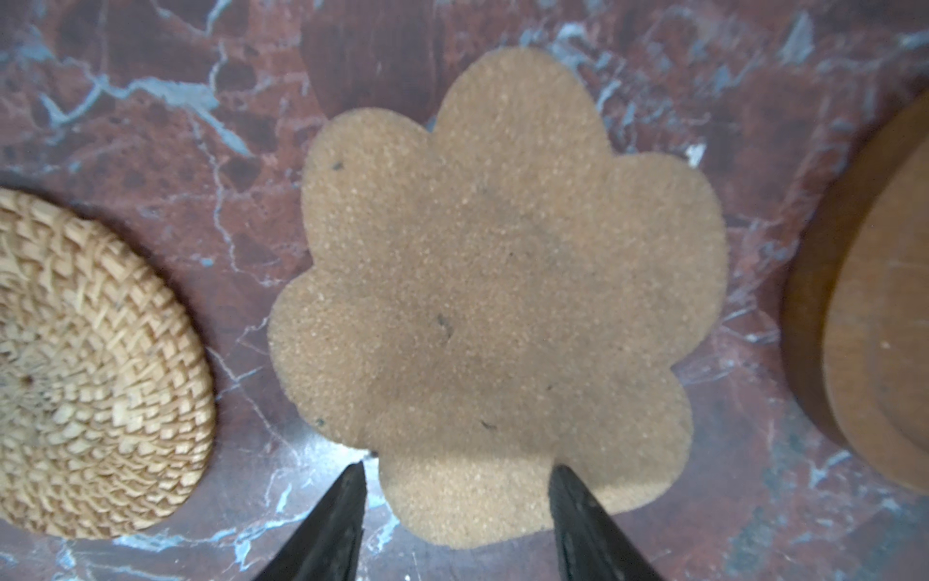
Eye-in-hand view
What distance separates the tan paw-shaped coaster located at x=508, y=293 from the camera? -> Somewhere near 3.3 in.
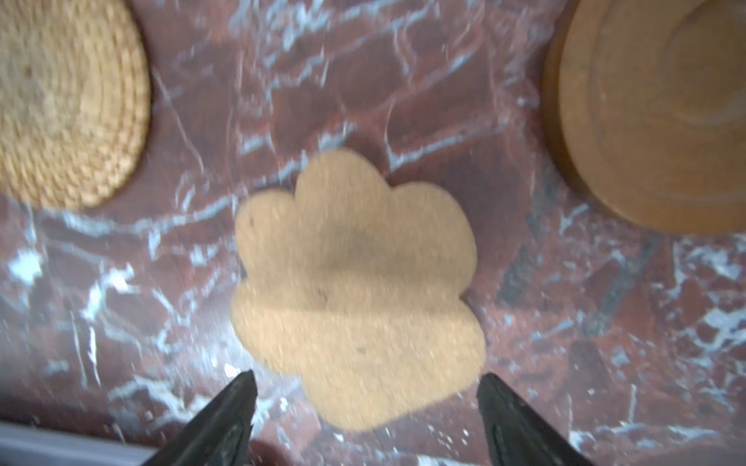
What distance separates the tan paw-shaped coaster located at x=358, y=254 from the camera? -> Somewhere near 4.8 in.
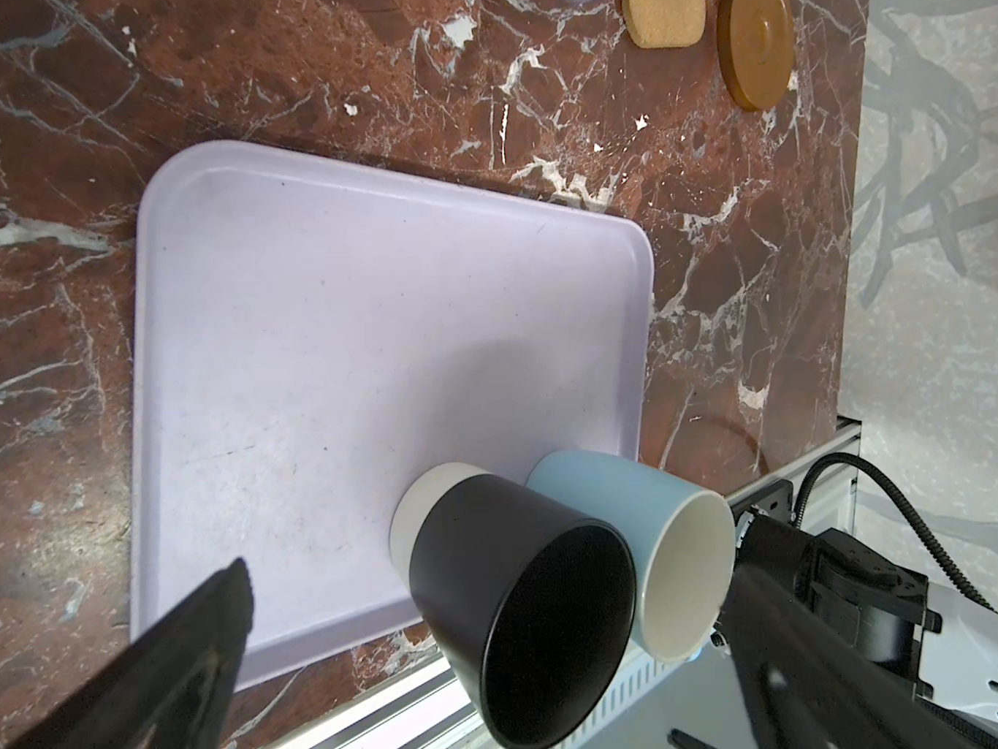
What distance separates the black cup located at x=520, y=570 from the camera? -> Somewhere near 7.3 in.
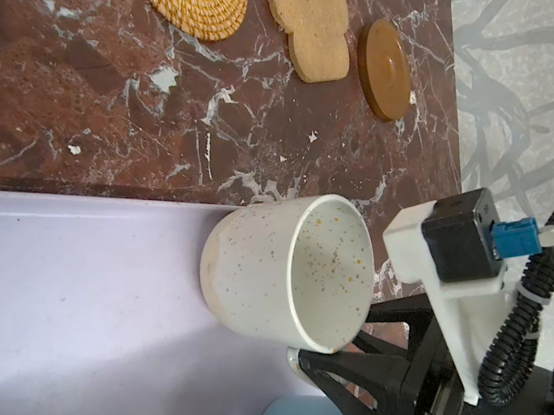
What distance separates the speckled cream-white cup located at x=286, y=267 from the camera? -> Somewhere near 8.4 in.
